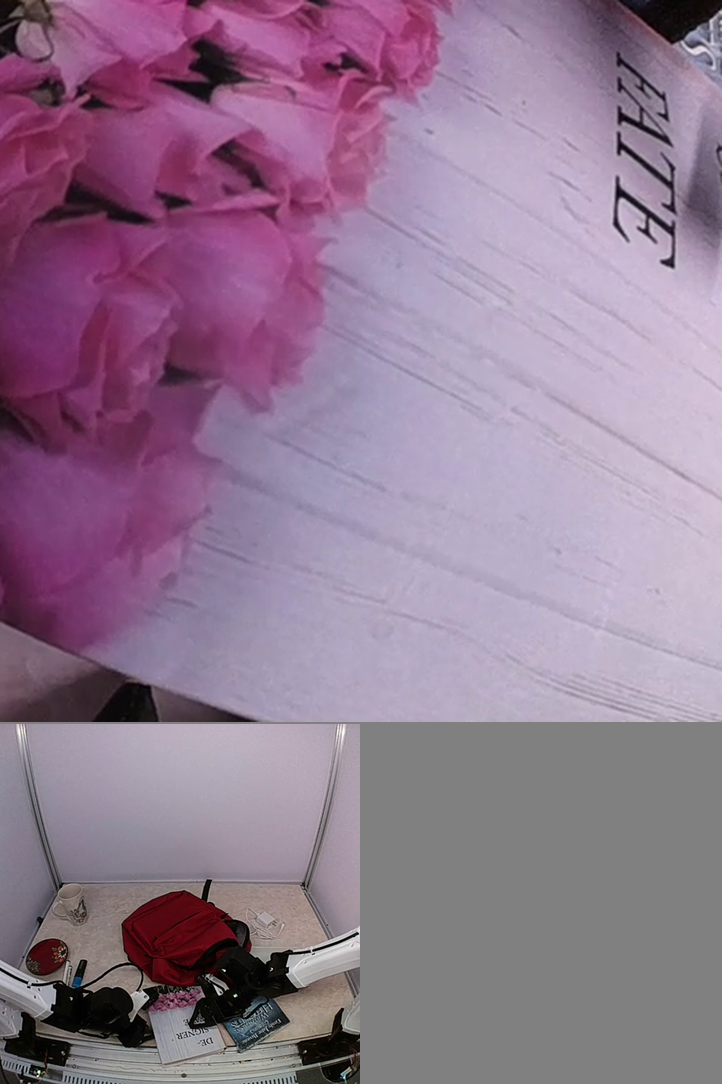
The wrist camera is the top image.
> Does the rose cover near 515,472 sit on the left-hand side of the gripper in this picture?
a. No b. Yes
a.
